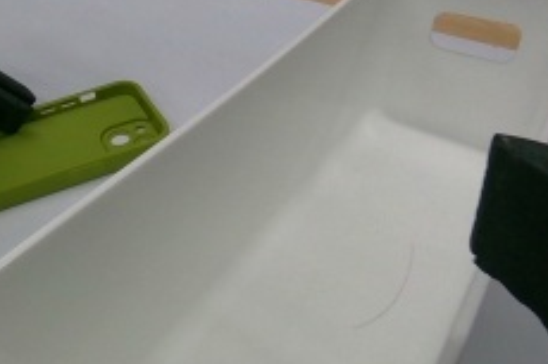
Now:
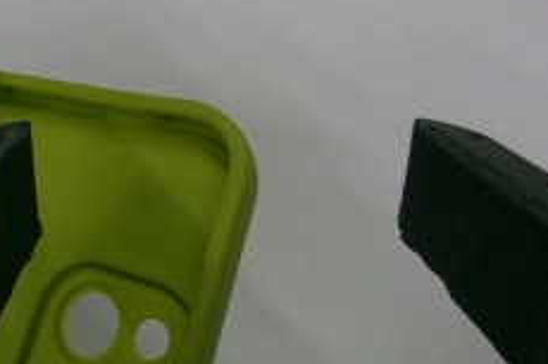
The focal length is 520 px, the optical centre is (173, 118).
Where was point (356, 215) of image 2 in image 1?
[58, 196]
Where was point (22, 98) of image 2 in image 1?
moved
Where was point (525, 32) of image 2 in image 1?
[191, 90]
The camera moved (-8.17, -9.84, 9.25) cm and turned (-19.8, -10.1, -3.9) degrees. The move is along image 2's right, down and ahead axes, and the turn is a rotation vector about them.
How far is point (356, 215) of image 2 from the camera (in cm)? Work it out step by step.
Same point in image 1: (58, 196)
Lens distortion: small
With the camera's turn undone = (58, 196) rotated by (19.8, 10.1, 3.9) degrees = (153, 9)
Parallax in y = 9 - 215 = -206 px
Pixels from centre = 9 - 118 = -109 px
Depth = (focal length * move down - pixels from centre * move ahead) / parallax = (520 * (-9.84) - (-109) * 9.25) / (-206) = (-5116.8 - (-1008.25)) / (-206) = -4108.55 / (-206) = 19.9 cm
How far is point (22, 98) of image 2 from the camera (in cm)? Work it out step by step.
Same point in image 1: it moved, so can't triangulate
Depth by eye: about 13.0 cm
